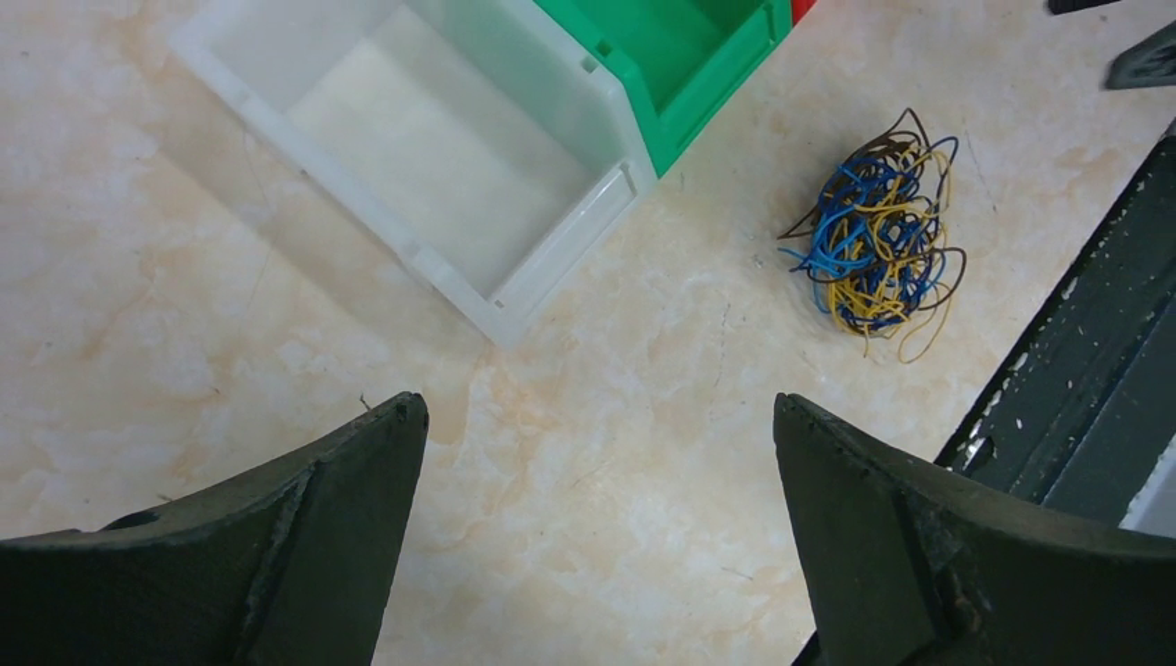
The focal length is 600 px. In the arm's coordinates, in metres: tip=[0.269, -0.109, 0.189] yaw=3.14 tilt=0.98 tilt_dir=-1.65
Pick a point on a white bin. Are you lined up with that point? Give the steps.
White bin: at (434, 103)
Going straight down, the gripper lands at: (561, 403)
Gap right in the image ≈ -0.070 m
Gap up in the image ≈ 0.161 m
Image right, in the arm's axes = (cos(yaw), sin(yaw)) = (cos(3.14), sin(3.14)) = (-1.000, 0.002)
Image up, in the arm's axes = (-sin(yaw), cos(yaw)) = (-0.002, -1.000)
Move = gap right × image right + gap up × image up = -0.070 × (-1.000, 0.002) + 0.161 × (-0.002, -1.000) = (0.070, -0.161) m
Target = tip + move = (0.269, -0.109) + (0.070, -0.161) = (0.339, -0.270) m
Distance to move = √(0.070² + (-0.161)²) = 0.176 m
Lined up (within 0.02 m)? 0.176 ≥ 0.02, so no
